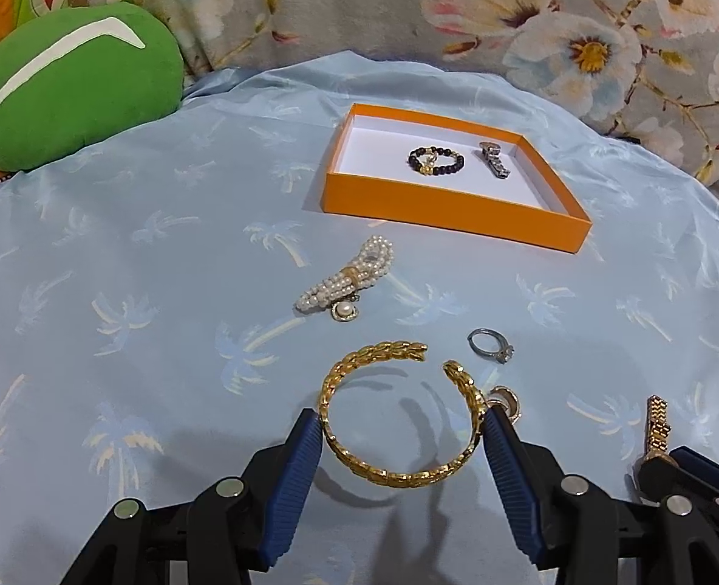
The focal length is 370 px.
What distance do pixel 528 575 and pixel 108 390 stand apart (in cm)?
19.2

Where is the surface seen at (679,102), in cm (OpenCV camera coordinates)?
(52.3, -34.0, 39.3)

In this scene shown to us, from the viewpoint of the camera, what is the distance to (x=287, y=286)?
20.2 centimetres

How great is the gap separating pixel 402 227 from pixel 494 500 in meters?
0.188

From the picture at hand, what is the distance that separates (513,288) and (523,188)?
175mm

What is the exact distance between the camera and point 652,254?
0.965 feet

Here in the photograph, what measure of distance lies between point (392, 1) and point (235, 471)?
553 millimetres

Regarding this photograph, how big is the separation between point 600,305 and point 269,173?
0.278m

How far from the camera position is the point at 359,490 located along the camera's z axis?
12.4 cm

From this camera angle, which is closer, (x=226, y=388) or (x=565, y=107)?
(x=226, y=388)

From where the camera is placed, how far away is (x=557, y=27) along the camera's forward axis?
0.381m

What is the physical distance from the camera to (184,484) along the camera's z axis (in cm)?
11.6

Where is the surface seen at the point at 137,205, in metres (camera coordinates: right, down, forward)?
(-0.175, -0.069, 0.251)

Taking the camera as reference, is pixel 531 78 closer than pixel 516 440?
No

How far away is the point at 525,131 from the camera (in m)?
0.411

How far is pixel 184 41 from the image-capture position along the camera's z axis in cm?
44.6

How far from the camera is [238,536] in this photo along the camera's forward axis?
0.064 metres

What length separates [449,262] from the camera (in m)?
0.235

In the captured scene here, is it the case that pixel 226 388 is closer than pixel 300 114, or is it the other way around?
pixel 226 388

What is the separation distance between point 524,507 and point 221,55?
0.635 meters

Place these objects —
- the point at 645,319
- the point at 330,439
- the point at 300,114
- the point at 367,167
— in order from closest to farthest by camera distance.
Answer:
the point at 330,439 < the point at 645,319 < the point at 367,167 < the point at 300,114

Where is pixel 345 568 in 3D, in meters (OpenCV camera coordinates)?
(-0.007, 0.092, 0.101)

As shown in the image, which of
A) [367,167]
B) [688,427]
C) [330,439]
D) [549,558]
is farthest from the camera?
[367,167]
